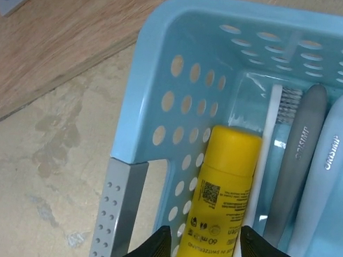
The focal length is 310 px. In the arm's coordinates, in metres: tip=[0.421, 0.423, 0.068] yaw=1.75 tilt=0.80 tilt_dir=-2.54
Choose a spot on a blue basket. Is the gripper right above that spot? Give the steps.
Blue basket: pixel (146, 102)
Where the gripper would land: (218, 221)
Offset right in the image ≈ -0.008 m
Offset up in the image ≈ 0.056 m
Image right, in the arm's axes = (cos(yaw), sin(yaw)) = (cos(1.75), sin(1.75)) = (-0.178, 0.984)
Image up, in the arm's axes = (-sin(yaw), cos(yaw)) = (-0.984, -0.178)
Move = offset right × image right + offset up × image up = -0.008 × (-0.178, 0.984) + 0.056 × (-0.984, -0.178) = (-0.054, -0.018) m
New position = tip + move = (0.421, 0.423) + (-0.054, -0.018) = (0.367, 0.405) m
Length of the move = √((-0.054)² + (-0.018)²) = 0.057 m
Lined up (within 0.02 m)? 0.057 ≥ 0.02, so no
